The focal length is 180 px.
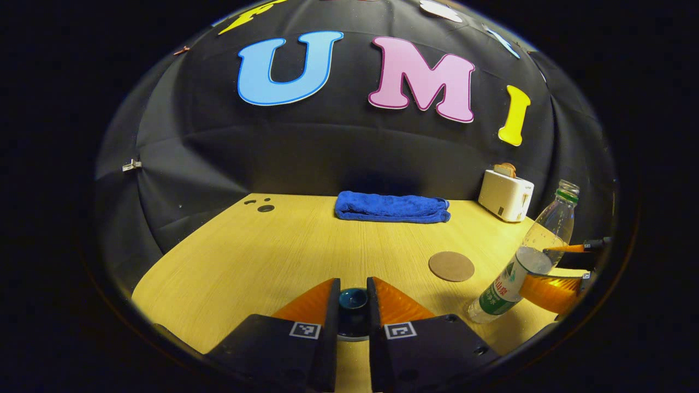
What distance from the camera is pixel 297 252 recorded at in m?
0.32

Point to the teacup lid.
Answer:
(353, 299)

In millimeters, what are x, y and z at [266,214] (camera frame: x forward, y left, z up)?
(467, 239, -40)

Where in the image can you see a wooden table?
(246, 256)

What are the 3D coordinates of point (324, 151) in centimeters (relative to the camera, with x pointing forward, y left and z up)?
(49.8, 7.4, 17.2)

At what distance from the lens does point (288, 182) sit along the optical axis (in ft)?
1.87

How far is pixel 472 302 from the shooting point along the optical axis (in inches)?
6.95

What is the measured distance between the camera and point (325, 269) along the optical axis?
0.907 ft

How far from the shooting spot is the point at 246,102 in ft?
1.25

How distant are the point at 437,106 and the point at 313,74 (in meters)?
0.37

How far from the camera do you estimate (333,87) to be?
14.97 inches

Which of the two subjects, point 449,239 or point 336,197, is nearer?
point 449,239

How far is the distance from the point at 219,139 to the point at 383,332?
0.68 meters

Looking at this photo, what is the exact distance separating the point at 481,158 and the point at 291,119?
2.140ft

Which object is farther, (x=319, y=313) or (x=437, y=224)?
(x=437, y=224)

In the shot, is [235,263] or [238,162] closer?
[235,263]

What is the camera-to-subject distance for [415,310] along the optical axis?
81mm

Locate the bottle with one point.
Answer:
(524, 262)

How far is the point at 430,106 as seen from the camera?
1.299 feet

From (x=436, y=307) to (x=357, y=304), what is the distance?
16.6 centimetres
